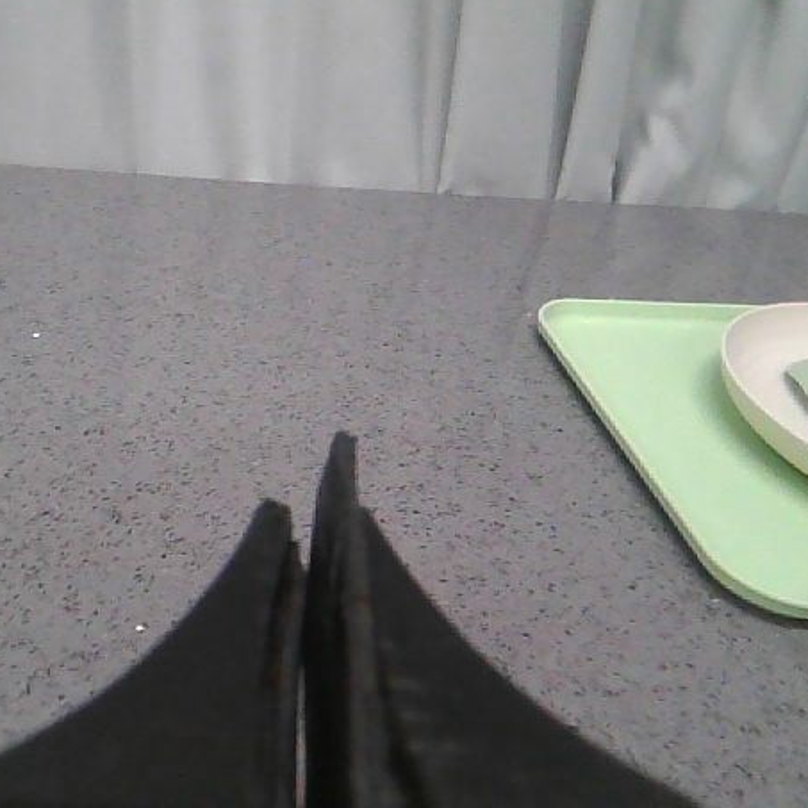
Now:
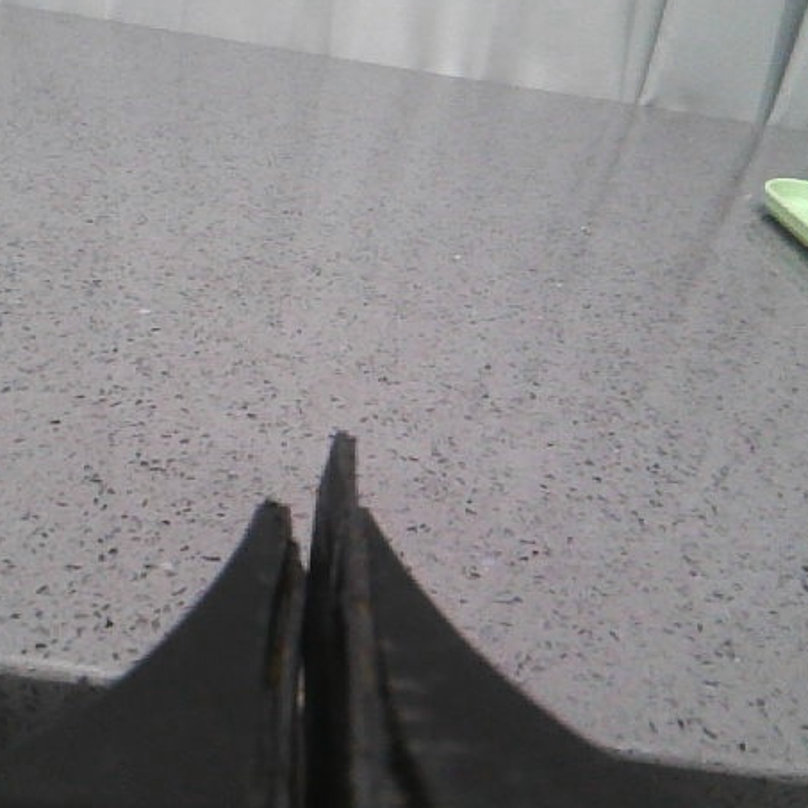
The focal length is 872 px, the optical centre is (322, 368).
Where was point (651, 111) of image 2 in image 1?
[449, 198]
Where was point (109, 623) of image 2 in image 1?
out of view
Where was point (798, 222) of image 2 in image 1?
[563, 358]
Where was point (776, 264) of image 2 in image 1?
[544, 412]
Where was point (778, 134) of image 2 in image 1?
[565, 209]
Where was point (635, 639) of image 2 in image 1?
out of view
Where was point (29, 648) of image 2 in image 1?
out of view
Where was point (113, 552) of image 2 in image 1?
out of view
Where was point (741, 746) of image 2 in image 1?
out of view
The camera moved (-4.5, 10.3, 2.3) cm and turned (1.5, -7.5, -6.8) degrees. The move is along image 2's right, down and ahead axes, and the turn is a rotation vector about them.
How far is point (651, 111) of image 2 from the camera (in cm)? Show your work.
Match in image 1: (449, 198)
Lens distortion: small
With the camera's turn undone = (449, 198) rotated by (-1.5, 7.5, 6.8) degrees = (586, 240)
Parallax in y = 240 - 111 = 129 px
Pixels from centre = 240 - 368 = -128 px
Depth = (focal length * move down - pixels from centre * move ahead) / parallax = (872 * 10.3 - (-128) * 2.3) / 129 = (8981.6 - (-294.4)) / 129 = 9276 / 129 = 71.9 cm
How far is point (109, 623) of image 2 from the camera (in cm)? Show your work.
Match in image 1: out of view, so can't triangulate
Depth by eye: about 18.2 cm
